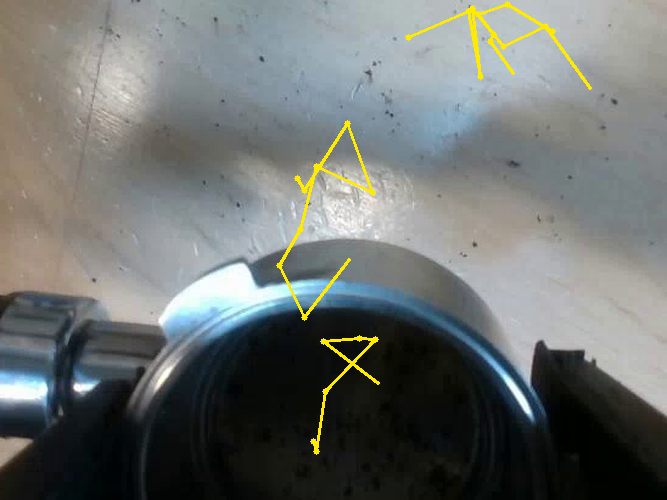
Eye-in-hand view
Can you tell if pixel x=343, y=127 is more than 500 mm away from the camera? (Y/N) N.
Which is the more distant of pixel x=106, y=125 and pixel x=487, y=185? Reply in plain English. I think pixel x=106, y=125.
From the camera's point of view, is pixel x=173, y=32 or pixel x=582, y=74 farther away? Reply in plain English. Pixel x=173, y=32 is deeper.
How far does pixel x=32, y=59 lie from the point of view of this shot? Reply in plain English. I'd say 278 mm.
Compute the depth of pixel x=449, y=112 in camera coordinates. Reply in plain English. Close to 234 mm.
